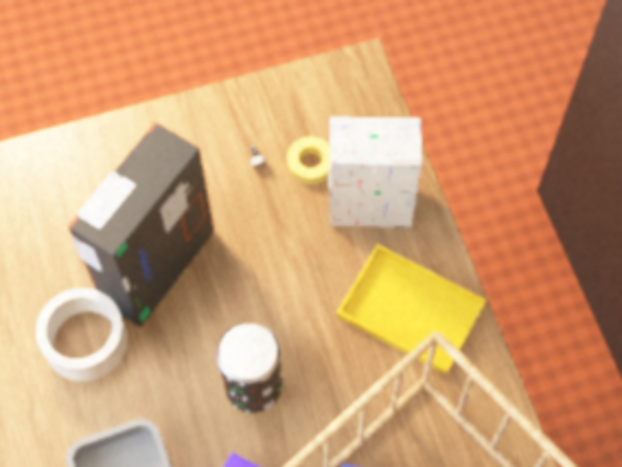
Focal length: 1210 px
How far off is pixel <415, 183> from the box @ <145, 222>? Spell it out. Answer: thirty-one centimetres
i need the depth for the box @ <145, 222>
Spell it out. Answer: one hundred twenty-five centimetres
Can you estimate how far pixel <382, 270> is from the can @ <250, 367>? Spell it out. Answer: twenty-five centimetres
What distance is there between pixel <404, 262> and pixel <397, 213>? Spell it out. Answer: six centimetres
distance from camera to pixel <469, 176>? Spell it out. Answer: two hundred twenty-seven centimetres
What's the camera's distance to the can @ <250, 367>? Spell it out. Answer: one hundred twenty-seven centimetres
